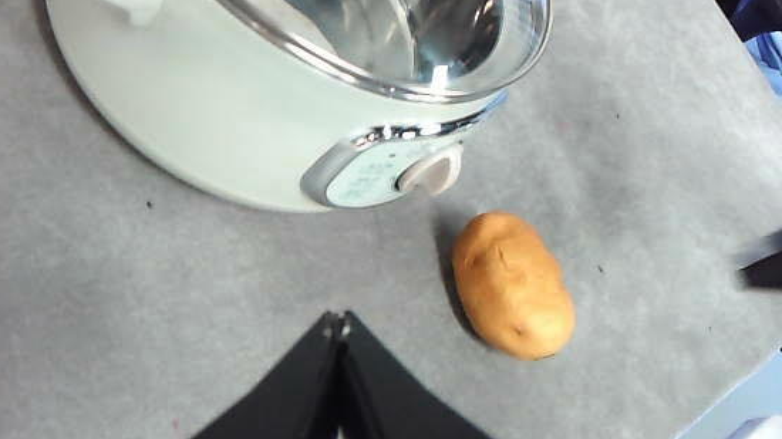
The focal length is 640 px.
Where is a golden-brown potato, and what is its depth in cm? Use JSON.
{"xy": [513, 283], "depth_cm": 38.3}
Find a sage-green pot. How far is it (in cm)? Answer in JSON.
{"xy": [228, 101], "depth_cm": 27.3}
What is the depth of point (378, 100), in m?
0.27
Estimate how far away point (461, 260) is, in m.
0.40
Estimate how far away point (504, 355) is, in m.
0.42
